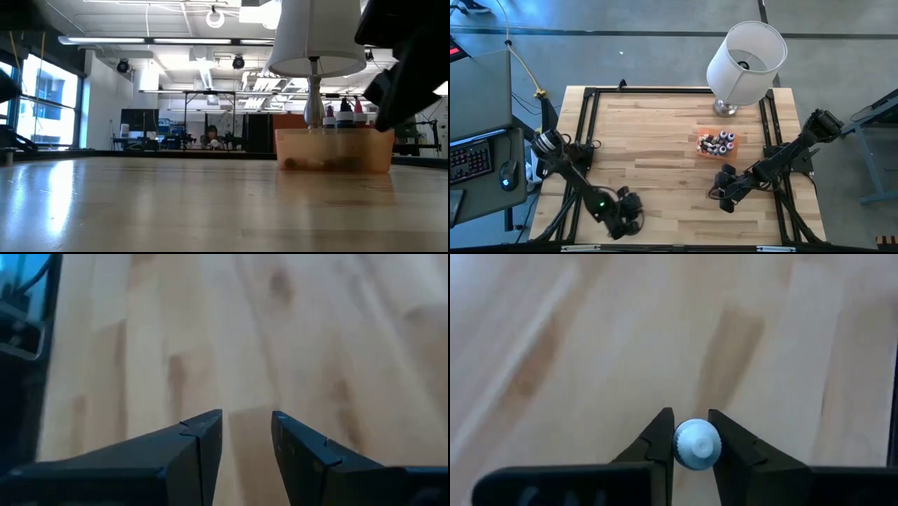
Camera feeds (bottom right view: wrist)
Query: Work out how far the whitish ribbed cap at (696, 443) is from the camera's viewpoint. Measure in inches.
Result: 2.8 in.
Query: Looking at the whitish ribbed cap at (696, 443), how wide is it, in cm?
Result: 1.6 cm.
